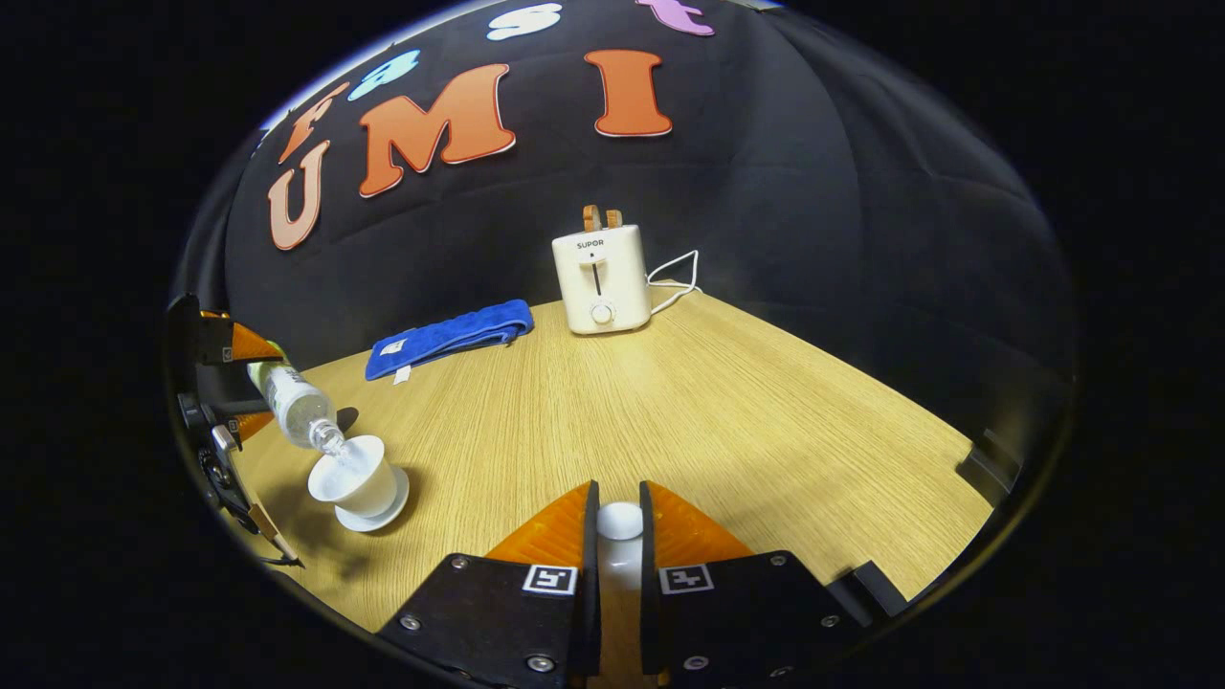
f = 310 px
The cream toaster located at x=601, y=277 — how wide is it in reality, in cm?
12.9 cm
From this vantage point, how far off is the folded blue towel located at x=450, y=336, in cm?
50.4 cm
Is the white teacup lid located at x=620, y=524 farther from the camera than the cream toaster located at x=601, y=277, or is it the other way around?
The cream toaster
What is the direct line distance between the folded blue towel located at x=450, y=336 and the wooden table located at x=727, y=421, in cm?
48.8 cm
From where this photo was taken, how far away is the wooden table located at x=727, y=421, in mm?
229 mm
